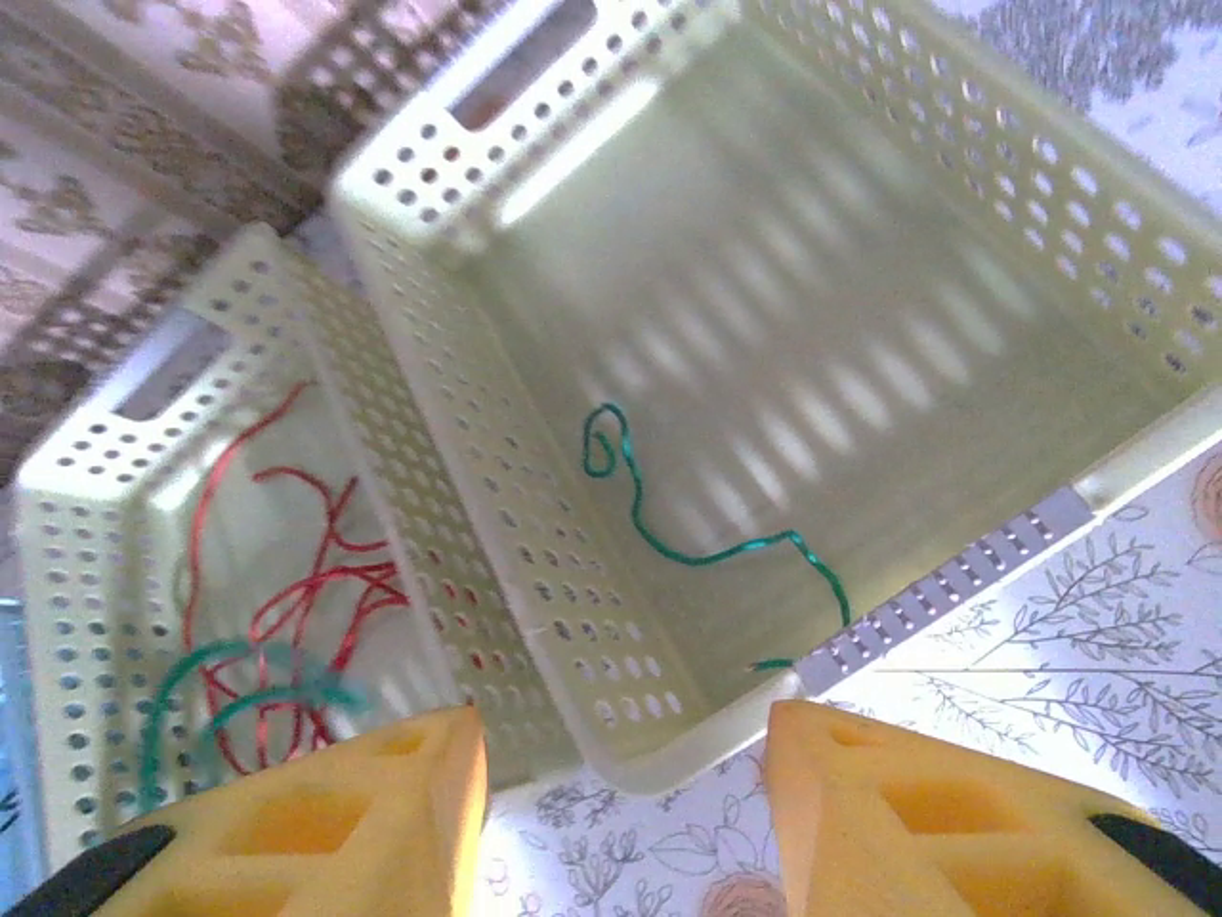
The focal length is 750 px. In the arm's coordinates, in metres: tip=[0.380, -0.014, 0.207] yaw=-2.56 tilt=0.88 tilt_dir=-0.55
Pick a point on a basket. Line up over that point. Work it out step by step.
Basket: pixel (884, 306)
Going straight down, the gripper lands at: (877, 719)
Offset right in the picture ≈ 0.022 m
Offset up in the picture ≈ 0.150 m
Picture right, in the arm's axes = (cos(yaw), sin(yaw)) = (cos(-2.56), sin(-2.56)) = (-0.836, -0.549)
Picture up, in the arm's axes = (-sin(yaw), cos(yaw)) = (0.549, -0.836)
Move = offset right × picture right + offset up × picture up = 0.022 × (-0.836, -0.549) + 0.150 × (0.549, -0.836) = (0.064, -0.137) m
New position = tip + move = (0.380, -0.014) + (0.064, -0.137) = (0.444, -0.151) m
Distance to move = √(0.064² + (-0.137)²) = 0.151 m
Lined up to begin with (within 0.02 m)? 0.151 ≥ 0.02, so no
